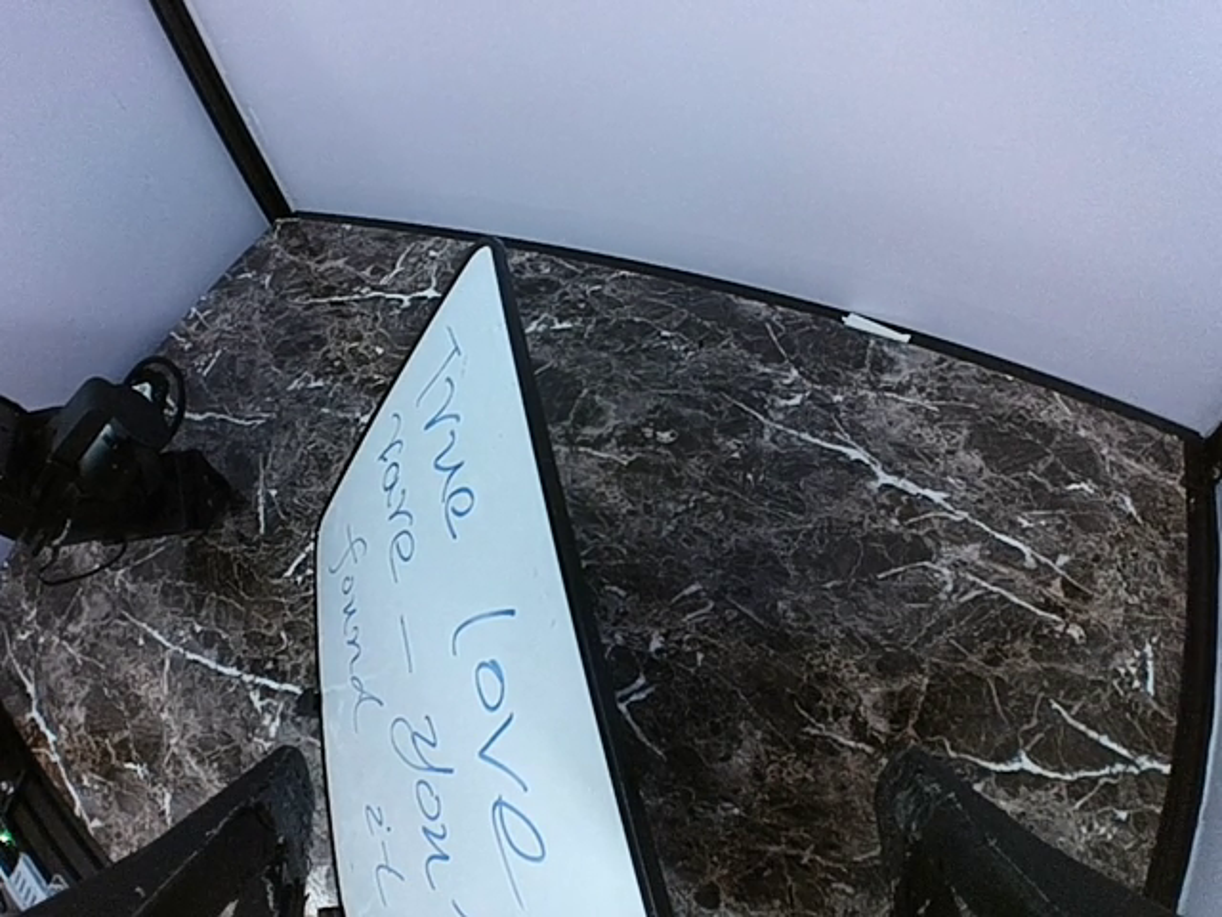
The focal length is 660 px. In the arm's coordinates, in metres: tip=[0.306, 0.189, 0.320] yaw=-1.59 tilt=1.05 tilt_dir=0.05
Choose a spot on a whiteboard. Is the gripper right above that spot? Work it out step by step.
Whiteboard: at (478, 801)
Where the gripper would land: (634, 817)
Error right in the image: about -0.062 m
Error up in the image: about 0.009 m
Image right, in the arm's axes = (cos(yaw), sin(yaw)) = (cos(-1.59), sin(-1.59)) = (-0.019, -1.000)
Image up, in the arm's axes = (-sin(yaw), cos(yaw)) = (1.000, -0.019)
Move = error right * image right + error up * image up = -0.062 * (-0.019, -1.000) + 0.009 * (1.000, -0.019) = (0.010, 0.062) m
New position = tip + move = (0.306, 0.189) + (0.010, 0.062) = (0.316, 0.251) m
Distance to move = sqrt(0.010^2 + 0.062^2) = 0.063 m
Lined up (within 0.02 m)? 0.063 >= 0.02, so no
